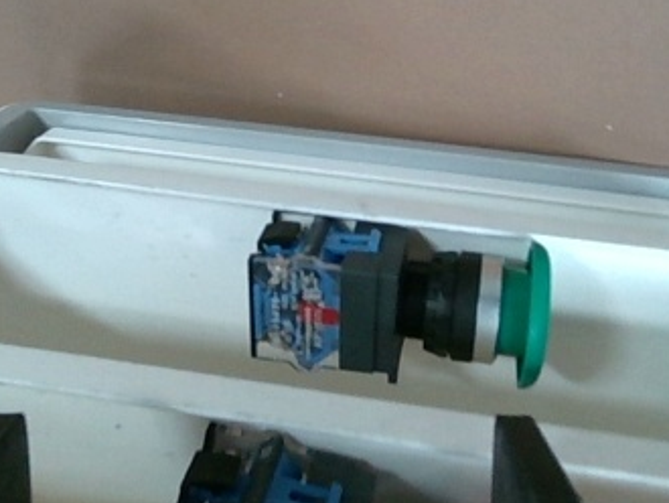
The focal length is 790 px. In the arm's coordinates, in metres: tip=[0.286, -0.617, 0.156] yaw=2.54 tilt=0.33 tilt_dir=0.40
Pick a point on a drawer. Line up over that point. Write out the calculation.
Drawer: pixel (63, 428)
Where the gripper would land: (263, 460)
Error right in the picture ≈ -0.046 m
Error up in the picture ≈ 0.001 m
Picture right, in the arm's axes = (cos(yaw), sin(yaw)) = (cos(2.54), sin(2.54)) = (-0.824, 0.566)
Picture up, in the arm's axes = (-sin(yaw), cos(yaw)) = (-0.566, -0.824)
Move = error right × picture right + error up × picture up = -0.046 × (-0.824, 0.566) + 0.001 × (-0.566, -0.824) = (0.037, -0.027) m
Goal = tip + move = (0.286, -0.617) + (0.037, -0.027) = (0.323, -0.644) m
Distance to move = √(0.037² + (-0.027)²) = 0.046 m
Lined up to begin with (within 0.02 m)? 0.046 ≥ 0.02, so no
